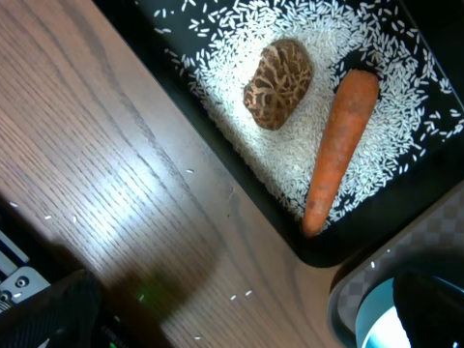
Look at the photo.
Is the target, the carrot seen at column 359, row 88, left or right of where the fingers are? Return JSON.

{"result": "right"}

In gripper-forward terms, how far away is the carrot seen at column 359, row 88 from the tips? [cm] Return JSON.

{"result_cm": 14.9}

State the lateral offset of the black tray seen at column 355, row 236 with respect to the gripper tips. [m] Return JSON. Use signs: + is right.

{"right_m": 0.087}

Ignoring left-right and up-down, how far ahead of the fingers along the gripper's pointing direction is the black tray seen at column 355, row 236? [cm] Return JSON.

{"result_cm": 13.3}

